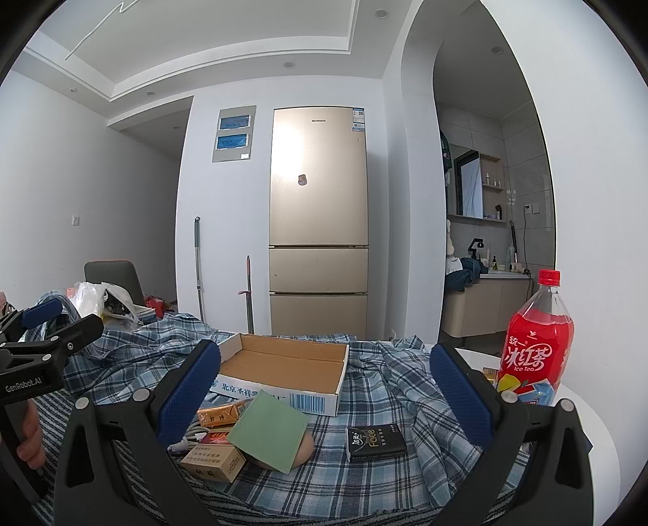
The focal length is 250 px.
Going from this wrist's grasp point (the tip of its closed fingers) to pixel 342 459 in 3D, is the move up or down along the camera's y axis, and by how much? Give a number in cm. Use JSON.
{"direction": "down", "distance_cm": 17.5}

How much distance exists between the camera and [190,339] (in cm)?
53.3

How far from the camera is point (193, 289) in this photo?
182.6 cm

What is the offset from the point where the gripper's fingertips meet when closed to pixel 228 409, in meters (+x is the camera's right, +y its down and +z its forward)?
(-0.103, 0.113, 0.094)

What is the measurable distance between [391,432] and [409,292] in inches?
48.62

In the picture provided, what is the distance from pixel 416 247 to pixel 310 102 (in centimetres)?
142.3

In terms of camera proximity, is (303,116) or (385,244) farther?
(385,244)

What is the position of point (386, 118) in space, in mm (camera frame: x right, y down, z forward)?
(505, -1216, 1687)

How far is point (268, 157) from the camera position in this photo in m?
1.74

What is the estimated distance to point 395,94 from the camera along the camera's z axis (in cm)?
139.8

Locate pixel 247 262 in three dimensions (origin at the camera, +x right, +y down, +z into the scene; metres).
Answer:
(-0.470, -0.048, 1.500)

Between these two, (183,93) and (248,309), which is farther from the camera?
(183,93)

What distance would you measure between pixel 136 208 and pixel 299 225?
2.69 m

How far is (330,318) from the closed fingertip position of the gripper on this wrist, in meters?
1.21

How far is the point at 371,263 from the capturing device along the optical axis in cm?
182.1

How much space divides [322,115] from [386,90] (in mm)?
854

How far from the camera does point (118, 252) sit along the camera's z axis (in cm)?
224.4

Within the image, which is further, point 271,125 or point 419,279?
point 271,125

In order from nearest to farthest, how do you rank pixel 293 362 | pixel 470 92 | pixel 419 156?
pixel 293 362
pixel 419 156
pixel 470 92

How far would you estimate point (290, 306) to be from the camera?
1.32 m

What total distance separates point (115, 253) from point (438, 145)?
335.9cm

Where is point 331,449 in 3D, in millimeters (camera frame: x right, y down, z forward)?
(10, 210, 236)

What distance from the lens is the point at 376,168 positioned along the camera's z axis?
69.27 inches

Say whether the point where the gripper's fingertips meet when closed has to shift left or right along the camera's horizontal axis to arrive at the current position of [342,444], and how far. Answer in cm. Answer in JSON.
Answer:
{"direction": "right", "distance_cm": 2.2}

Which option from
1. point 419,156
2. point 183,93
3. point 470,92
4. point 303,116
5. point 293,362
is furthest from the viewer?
point 183,93

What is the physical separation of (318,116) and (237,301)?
4.664 feet

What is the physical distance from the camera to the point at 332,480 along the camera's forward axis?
185 millimetres
